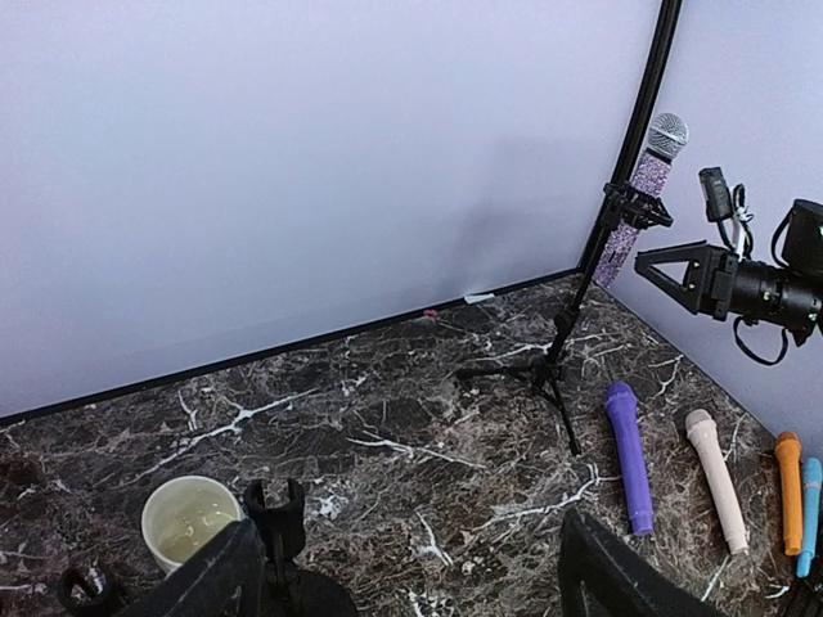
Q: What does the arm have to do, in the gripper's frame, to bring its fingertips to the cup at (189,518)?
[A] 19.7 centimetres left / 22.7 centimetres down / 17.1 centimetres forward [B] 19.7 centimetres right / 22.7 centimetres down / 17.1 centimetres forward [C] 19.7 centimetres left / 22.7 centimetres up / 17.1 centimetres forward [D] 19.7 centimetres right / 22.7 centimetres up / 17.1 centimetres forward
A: [A]
